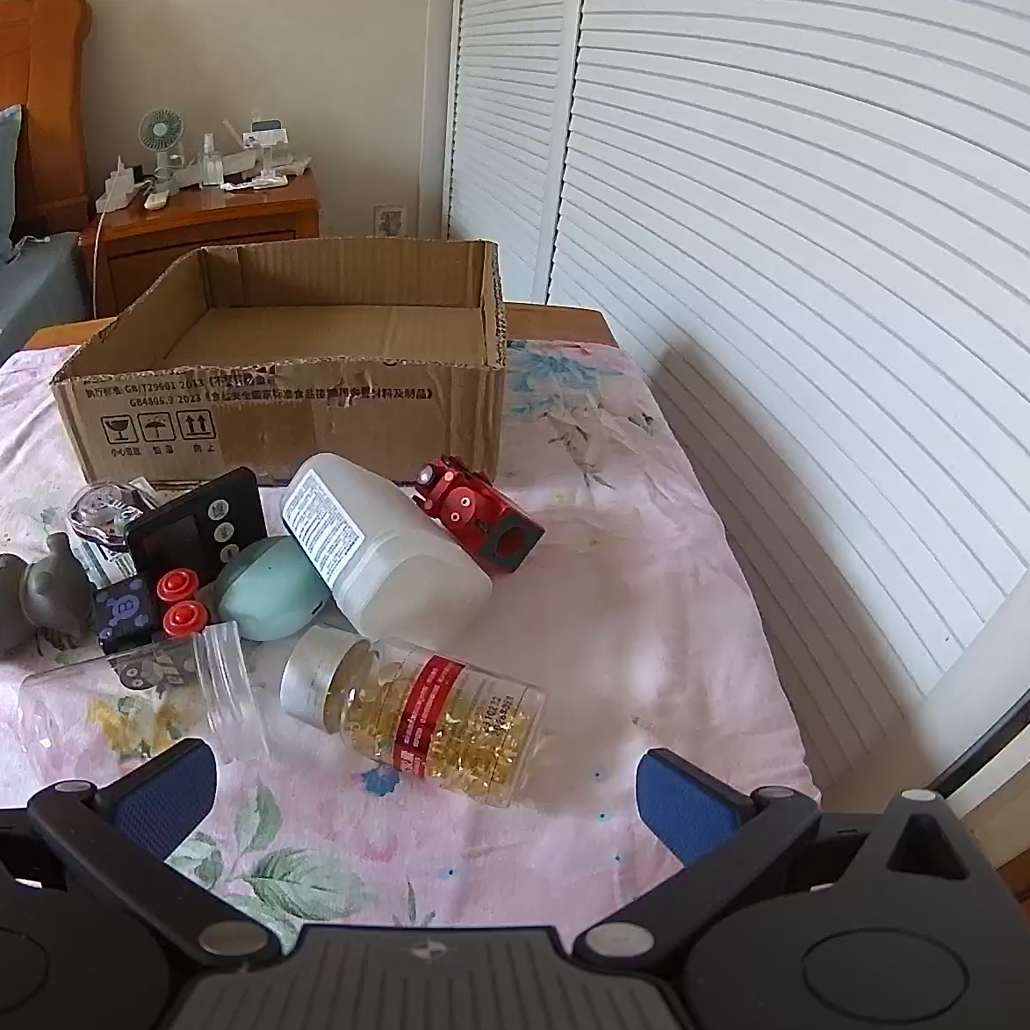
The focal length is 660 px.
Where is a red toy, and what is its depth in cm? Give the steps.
Pixel: (482, 515)
Edges: (425, 468), (525, 559)
Size in pixels = sqrt((525 - 425)**2 + (559 - 468)**2) = 135 px
Physical size ~ 6.5 cm
Depth = focal length * physical size / size in pixels = 660 * 6.5 / 135 = 31.8 cm
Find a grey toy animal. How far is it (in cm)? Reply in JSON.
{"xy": [12, 602], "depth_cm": 26.4}
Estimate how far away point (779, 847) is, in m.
0.070
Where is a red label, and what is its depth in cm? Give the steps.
Pixel: (434, 712)
Edges: (402, 770), (444, 658)
Size in pixels = sqrt((444 - 402)**2 + (770 - 658)**2) = 120 px
Physical size ~ 4.2 cm
Depth = focal length * physical size / size in pixels = 660 * 4.2 / 120 = 23.1 cm
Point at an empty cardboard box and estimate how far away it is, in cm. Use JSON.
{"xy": [293, 400], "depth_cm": 32.1}
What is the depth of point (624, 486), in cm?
36.4
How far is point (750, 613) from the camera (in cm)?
30.6
